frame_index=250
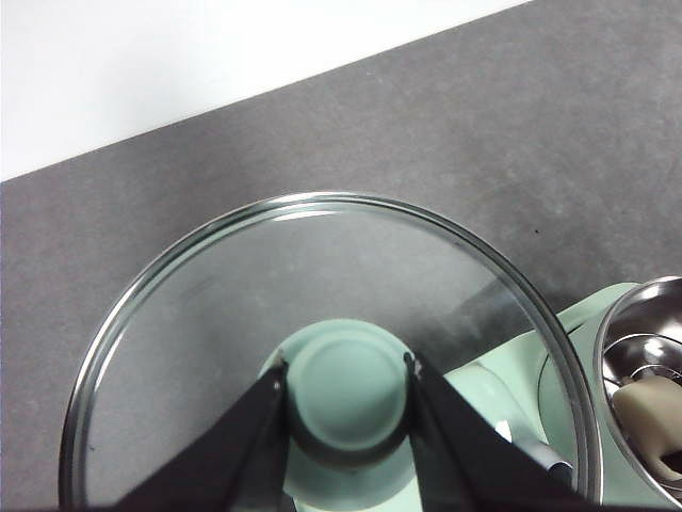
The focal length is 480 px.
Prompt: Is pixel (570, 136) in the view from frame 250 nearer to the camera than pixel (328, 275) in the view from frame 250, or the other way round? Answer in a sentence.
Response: Comparing pixel (328, 275) in the view from frame 250 with pixel (570, 136) in the view from frame 250, the nearer to the camera is pixel (328, 275) in the view from frame 250.

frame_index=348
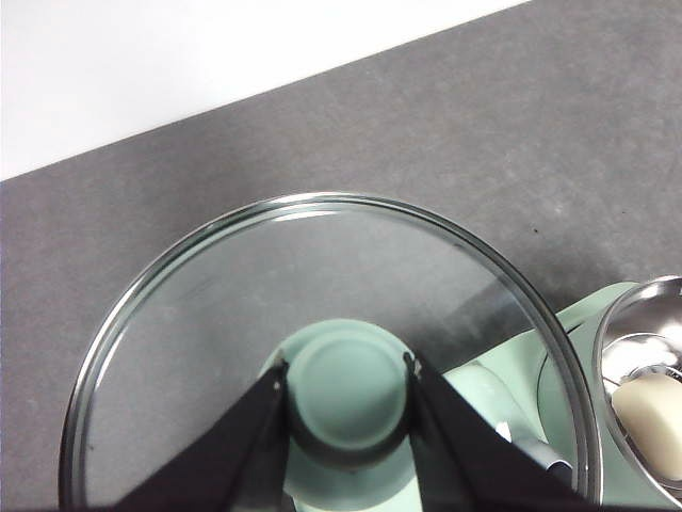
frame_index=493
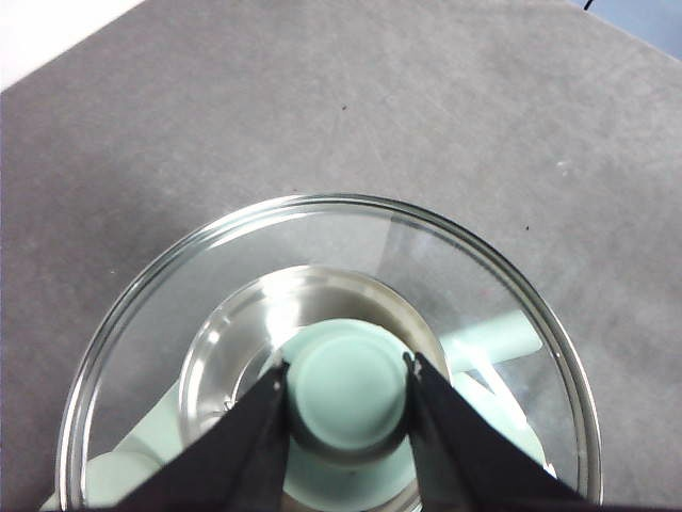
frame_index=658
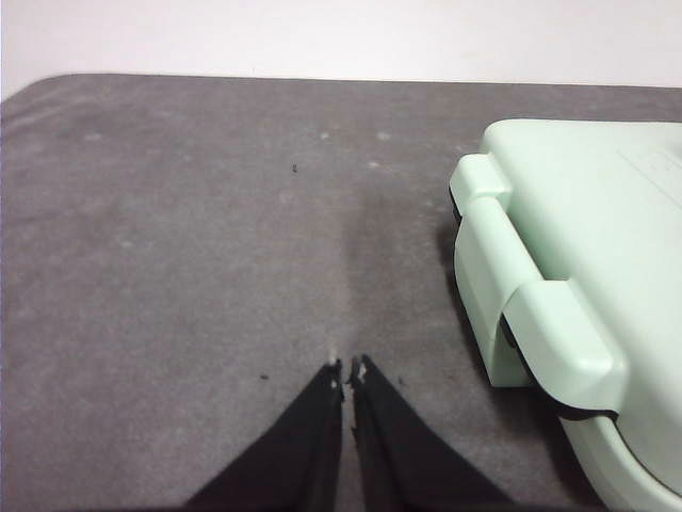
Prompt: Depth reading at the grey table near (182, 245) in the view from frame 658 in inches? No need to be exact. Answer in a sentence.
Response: In camera coordinates, the grey table near (182, 245) in the view from frame 658 has a depth of 14 inches.

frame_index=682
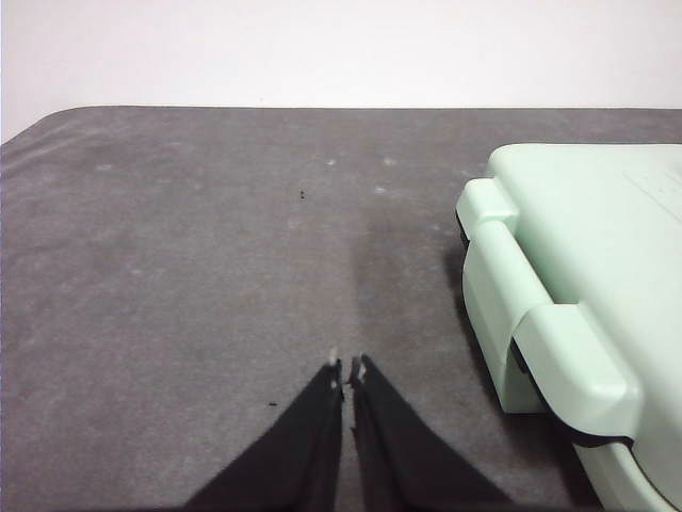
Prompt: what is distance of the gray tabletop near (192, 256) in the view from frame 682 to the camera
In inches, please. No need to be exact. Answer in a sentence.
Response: Looking through the camera, the gray tabletop near (192, 256) in the view from frame 682 is about 15 inches away.

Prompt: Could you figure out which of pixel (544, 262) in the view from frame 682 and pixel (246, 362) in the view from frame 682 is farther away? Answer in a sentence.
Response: Depth comparison of pixel (544, 262) in the view from frame 682 and pixel (246, 362) in the view from frame 682: the farther is pixel (246, 362) in the view from frame 682.

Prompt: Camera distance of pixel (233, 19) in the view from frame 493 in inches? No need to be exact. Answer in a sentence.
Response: Measured from the camera, pixel (233, 19) in the view from frame 493 is 24 inches away.

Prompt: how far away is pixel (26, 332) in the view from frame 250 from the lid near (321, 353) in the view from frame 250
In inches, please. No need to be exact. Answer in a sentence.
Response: The Euclidean distance from the lid near (321, 353) in the view from frame 250 to pixel (26, 332) in the view from frame 250 measures 17 inches.

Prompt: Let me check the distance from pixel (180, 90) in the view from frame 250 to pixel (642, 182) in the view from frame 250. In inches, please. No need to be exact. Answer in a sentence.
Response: distance from pixel (180, 90) in the view from frame 250 to pixel (642, 182) in the view from frame 250 is roughly 20 inches

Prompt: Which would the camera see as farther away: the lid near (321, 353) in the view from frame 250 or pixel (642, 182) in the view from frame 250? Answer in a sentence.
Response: Comparing the lid near (321, 353) in the view from frame 250 with pixel (642, 182) in the view from frame 250, the object at greater depth is pixel (642, 182) in the view from frame 250.

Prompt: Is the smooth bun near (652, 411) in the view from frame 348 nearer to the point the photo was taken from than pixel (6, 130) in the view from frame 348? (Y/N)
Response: Y

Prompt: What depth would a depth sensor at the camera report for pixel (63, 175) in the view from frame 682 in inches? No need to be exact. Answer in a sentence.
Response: The camera is separated from pixel (63, 175) in the view from frame 682 by 19 inches.

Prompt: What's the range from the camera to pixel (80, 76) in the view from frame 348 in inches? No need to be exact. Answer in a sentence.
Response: The distance from the camera to pixel (80, 76) in the view from frame 348 is 17 inches.

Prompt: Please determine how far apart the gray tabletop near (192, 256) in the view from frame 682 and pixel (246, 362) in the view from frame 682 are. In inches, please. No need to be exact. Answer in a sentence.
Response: The direct distance between the gray tabletop near (192, 256) in the view from frame 682 and pixel (246, 362) in the view from frame 682 works out to 5 inches.

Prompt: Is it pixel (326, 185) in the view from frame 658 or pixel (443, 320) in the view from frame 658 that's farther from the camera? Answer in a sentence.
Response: Of pixel (326, 185) in the view from frame 658 and pixel (443, 320) in the view from frame 658, the one sitting further away is pixel (326, 185) in the view from frame 658.

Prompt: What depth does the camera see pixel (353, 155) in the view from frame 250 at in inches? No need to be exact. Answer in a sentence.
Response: The depth of pixel (353, 155) in the view from frame 250 is 21 inches.

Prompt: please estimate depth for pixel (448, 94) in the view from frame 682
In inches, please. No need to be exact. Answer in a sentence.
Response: Pixel (448, 94) in the view from frame 682 has a depth from the camera of 27 inches.

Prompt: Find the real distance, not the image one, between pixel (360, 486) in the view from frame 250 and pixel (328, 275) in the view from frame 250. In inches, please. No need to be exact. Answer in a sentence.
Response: Measured in 3D, the distance from pixel (360, 486) in the view from frame 250 to pixel (328, 275) in the view from frame 250 is 14 inches.

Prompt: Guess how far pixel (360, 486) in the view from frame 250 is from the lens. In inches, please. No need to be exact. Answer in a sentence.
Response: The estimated depth of pixel (360, 486) in the view from frame 250 from the camera is 4 inches.

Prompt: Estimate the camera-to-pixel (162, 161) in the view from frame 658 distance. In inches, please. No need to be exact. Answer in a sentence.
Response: Pixel (162, 161) in the view from frame 658 appears at a camera distance of 18 inches.

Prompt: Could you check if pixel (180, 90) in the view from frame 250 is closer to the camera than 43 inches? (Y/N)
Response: Y

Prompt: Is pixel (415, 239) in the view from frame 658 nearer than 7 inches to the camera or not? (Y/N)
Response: N

